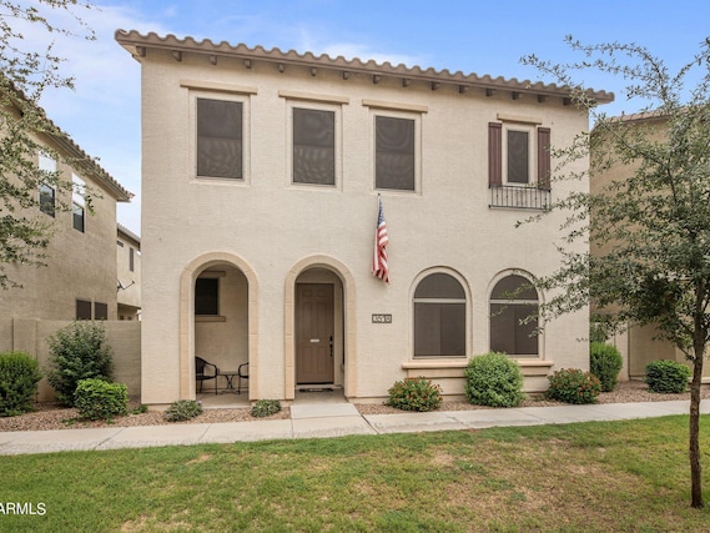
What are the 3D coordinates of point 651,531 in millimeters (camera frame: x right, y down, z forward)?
(3019, 2687, 4251)

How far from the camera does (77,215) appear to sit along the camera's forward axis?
13.4 meters

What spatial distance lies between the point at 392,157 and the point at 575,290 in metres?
5.60

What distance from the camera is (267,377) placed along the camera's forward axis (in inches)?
347

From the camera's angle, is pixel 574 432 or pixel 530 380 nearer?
pixel 574 432

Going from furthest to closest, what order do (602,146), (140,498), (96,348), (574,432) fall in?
(96,348) > (574,432) > (602,146) > (140,498)

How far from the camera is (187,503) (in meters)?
4.64

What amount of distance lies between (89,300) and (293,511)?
12634mm

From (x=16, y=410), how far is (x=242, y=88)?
7.94m

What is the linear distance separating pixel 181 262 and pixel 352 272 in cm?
357

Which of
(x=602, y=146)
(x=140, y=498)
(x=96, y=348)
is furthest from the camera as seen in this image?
(x=96, y=348)

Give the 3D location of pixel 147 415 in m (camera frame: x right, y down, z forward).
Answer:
(-4.04, 2.90, 8.18)

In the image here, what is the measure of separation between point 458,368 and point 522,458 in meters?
3.52

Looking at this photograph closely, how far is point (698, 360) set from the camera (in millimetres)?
4753

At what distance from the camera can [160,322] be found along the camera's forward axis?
847 centimetres

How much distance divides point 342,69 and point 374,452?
25.0ft

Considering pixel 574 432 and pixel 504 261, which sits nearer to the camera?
pixel 574 432

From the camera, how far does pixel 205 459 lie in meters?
5.85

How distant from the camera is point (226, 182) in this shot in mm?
8847

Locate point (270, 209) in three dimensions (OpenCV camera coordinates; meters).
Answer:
(-1.82, -1.23, 8.96)

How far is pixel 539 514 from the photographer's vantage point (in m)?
4.54

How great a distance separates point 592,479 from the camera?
5.40 metres
